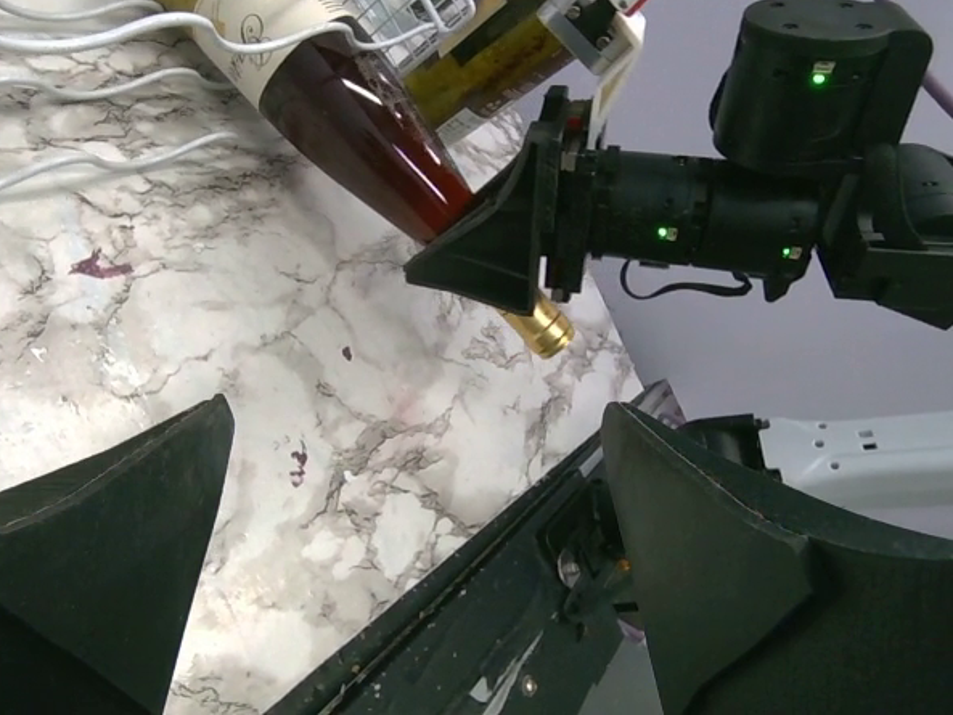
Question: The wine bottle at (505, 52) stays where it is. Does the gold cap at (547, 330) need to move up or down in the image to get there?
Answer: up

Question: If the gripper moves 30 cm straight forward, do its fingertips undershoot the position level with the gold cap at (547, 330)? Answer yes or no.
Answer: no

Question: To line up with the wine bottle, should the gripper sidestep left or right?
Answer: right

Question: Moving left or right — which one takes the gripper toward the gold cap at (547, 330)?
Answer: right

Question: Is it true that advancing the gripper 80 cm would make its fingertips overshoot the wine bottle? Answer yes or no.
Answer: yes

